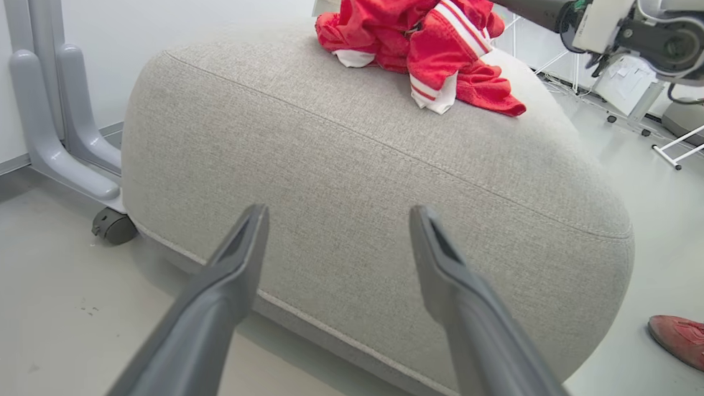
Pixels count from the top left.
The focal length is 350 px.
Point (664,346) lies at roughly 70.6 centimetres from the camera.
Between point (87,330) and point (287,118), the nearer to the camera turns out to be point (287,118).
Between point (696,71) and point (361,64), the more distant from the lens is point (361,64).
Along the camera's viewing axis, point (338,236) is 31.8 centimetres out.
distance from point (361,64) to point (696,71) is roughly 27.3 centimetres
